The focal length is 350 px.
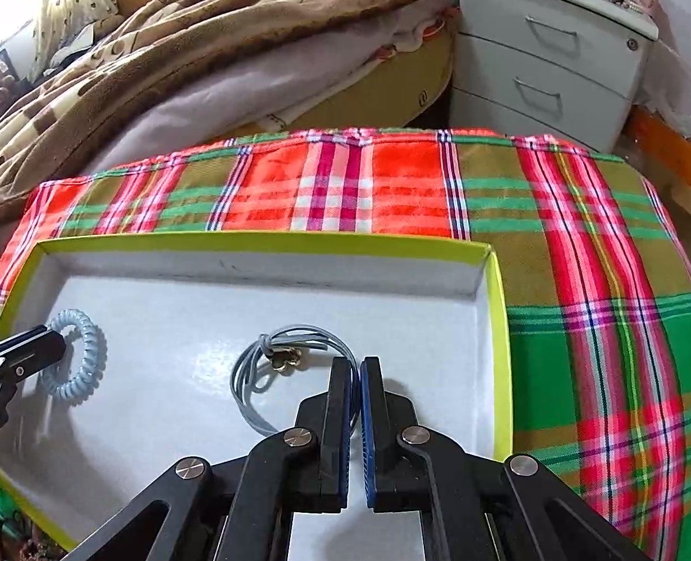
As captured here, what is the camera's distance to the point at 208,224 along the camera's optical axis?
186mm

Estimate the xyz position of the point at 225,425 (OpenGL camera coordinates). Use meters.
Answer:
(-0.050, -0.060, -0.128)

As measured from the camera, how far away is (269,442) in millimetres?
74

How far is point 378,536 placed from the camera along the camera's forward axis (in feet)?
0.33

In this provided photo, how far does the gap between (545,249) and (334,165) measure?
128 millimetres

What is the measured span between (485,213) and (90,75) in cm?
90.2

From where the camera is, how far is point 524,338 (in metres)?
0.14

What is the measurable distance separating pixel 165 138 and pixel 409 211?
35.4cm

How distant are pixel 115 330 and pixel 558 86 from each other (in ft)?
2.45

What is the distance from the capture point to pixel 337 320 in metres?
0.15

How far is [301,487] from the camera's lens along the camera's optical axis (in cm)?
6.6

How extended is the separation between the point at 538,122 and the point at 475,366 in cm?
67.4

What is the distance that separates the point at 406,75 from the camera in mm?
585

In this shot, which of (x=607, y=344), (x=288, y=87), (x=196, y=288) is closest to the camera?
(x=607, y=344)

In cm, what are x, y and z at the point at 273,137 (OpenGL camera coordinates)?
(-5.2, 10.2, -22.8)

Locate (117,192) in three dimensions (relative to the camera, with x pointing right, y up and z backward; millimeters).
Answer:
(-182, 70, -226)

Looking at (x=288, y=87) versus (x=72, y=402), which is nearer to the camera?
(x=72, y=402)

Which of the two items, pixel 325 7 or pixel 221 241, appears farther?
pixel 325 7

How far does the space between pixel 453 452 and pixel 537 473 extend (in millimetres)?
21

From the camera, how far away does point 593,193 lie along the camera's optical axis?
0.568ft

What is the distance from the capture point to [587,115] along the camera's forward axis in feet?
1.61

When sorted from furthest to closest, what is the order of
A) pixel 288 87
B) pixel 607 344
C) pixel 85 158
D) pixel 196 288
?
1. pixel 288 87
2. pixel 85 158
3. pixel 196 288
4. pixel 607 344

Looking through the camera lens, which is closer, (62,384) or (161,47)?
(62,384)
